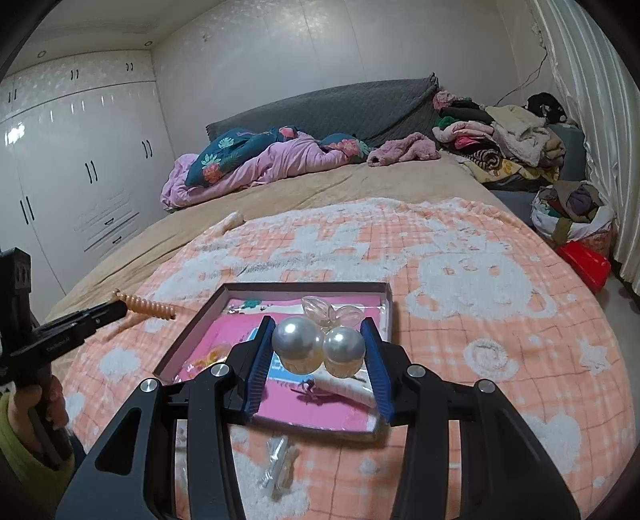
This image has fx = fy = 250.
Pixel (120, 242) has a depth from the camera of 1.84 m.
The additional distance from the camera to pixel (435, 94), beyond pixel (422, 202), is 0.72 m.
Along the camera's viewing axis, pixel (241, 99) is 1.96 m out.
The photo places pixel (520, 198) at a depth of 1.08 m.
Looking through the camera, pixel (523, 300) is about 0.28 m away.
The camera is separated from pixel (219, 70) by 1.80 m.
